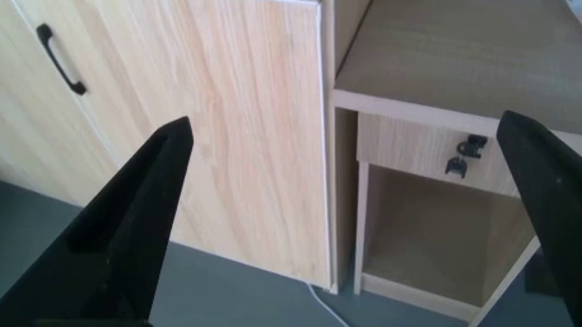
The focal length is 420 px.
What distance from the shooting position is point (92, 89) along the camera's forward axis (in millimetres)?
623

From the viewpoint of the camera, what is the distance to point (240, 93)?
525 millimetres

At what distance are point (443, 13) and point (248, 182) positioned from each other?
0.385 metres

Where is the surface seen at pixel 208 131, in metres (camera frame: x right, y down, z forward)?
(-0.118, -0.047, 0.609)

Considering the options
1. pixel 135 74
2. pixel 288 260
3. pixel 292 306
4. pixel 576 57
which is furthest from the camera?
pixel 292 306

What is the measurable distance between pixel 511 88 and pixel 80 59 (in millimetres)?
554

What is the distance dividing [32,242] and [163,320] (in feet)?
1.352

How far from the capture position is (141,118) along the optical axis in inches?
25.17

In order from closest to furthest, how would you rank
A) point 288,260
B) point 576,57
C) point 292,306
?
1. point 576,57
2. point 288,260
3. point 292,306

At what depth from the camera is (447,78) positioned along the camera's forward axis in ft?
1.549

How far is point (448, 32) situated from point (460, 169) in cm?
17.7

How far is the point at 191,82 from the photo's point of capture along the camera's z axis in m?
0.537

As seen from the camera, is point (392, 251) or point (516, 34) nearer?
point (516, 34)

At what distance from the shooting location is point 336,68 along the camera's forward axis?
0.473m

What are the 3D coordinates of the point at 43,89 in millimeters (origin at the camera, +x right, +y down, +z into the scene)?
(-393, -119, 670)

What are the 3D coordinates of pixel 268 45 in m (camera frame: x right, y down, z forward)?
(-0.023, -0.129, 0.450)

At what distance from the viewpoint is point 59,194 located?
103.4 centimetres

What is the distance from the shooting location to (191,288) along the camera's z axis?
39.88 inches

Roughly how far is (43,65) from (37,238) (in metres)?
0.646

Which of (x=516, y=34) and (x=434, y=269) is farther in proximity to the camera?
(x=434, y=269)

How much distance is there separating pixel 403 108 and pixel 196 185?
419mm

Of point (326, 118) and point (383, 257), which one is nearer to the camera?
point (326, 118)

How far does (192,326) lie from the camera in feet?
3.167
